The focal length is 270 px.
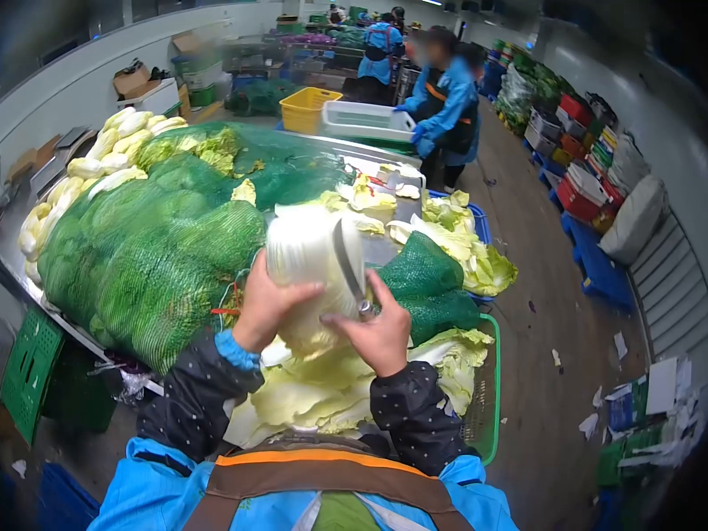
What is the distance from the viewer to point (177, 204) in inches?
20.02

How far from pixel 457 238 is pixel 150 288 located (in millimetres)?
891

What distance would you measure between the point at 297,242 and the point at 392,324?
0.143 metres

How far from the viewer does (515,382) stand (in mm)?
1441

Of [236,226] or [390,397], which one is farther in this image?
[236,226]

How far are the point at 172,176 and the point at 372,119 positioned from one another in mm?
1386

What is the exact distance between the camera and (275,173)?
892 millimetres

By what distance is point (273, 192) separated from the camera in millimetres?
853

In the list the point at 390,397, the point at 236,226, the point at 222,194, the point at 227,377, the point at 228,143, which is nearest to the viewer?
the point at 227,377

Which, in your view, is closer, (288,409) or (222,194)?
(288,409)

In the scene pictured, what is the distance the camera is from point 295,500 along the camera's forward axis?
0.540 ft

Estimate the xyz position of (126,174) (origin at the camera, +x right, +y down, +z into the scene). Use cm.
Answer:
(-62.9, -25.5, 52.9)

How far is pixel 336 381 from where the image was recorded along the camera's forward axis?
20.11 inches

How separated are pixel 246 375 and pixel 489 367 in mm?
966

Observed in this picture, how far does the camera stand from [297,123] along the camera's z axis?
2.571 meters

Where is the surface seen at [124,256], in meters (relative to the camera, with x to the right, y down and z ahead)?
(-0.419, -0.014, 0.367)

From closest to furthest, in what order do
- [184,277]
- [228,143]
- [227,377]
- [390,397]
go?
[227,377], [390,397], [184,277], [228,143]

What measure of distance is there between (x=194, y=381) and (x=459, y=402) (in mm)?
970

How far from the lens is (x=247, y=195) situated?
0.814 m

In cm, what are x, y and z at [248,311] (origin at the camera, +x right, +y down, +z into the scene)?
(-12.0, 5.3, 29.4)

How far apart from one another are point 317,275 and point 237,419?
1.094 feet

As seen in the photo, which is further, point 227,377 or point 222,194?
point 222,194

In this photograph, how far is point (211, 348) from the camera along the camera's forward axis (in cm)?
25.9
